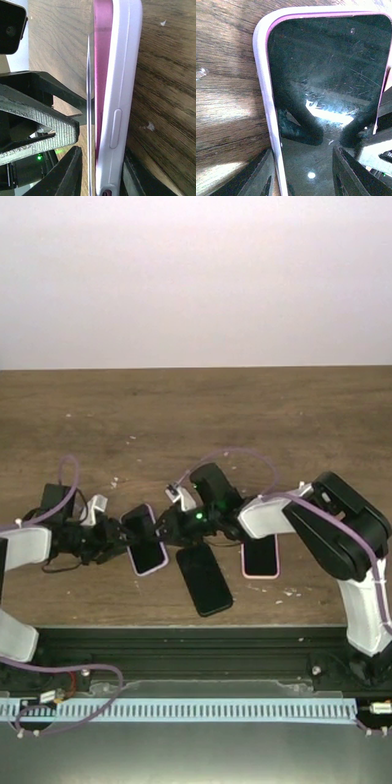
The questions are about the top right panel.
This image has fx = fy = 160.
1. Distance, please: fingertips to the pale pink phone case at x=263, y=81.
Estimated at 5.1 centimetres.
